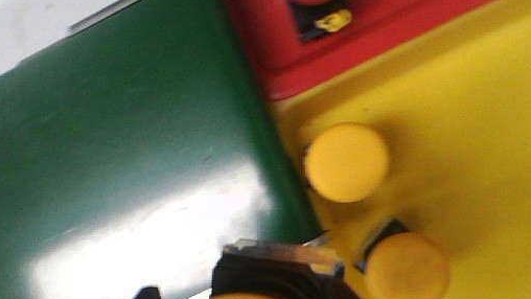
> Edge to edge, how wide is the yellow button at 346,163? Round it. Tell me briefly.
Approximately 4 cm.
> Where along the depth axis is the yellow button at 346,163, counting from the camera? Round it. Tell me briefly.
Roughly 24 cm.
